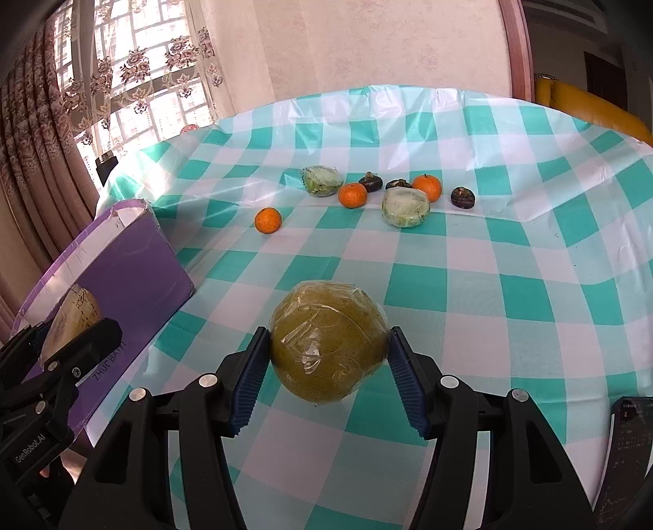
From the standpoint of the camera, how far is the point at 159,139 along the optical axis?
1.013m

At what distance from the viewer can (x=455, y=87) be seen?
547 millimetres

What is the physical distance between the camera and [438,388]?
0.233 ft

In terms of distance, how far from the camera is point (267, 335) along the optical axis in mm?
112

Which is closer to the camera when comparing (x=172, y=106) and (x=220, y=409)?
(x=220, y=409)

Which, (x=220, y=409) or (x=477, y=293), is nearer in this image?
(x=220, y=409)

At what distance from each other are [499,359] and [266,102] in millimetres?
1061

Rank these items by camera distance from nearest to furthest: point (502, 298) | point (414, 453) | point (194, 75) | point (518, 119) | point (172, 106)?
point (414, 453)
point (502, 298)
point (518, 119)
point (194, 75)
point (172, 106)

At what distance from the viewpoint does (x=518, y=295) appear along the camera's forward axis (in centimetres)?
18.8

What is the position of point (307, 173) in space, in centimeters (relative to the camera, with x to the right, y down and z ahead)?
(-3.4, -15.3, 37.7)

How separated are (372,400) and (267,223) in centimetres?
25.8

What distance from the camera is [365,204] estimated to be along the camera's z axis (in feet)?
1.173

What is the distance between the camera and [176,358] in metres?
0.210

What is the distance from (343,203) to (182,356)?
0.931 feet

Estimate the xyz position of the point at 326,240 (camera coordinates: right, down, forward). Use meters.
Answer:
(-0.003, -0.037, 0.308)

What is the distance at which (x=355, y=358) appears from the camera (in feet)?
0.326

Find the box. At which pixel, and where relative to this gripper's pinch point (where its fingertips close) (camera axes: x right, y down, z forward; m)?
(122, 277), offset (-0.207, -0.029, 0.060)

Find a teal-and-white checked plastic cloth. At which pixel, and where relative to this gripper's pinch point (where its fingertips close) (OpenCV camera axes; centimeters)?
(510,253), offset (20.4, -5.6, 10.0)

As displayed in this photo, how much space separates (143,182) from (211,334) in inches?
14.33
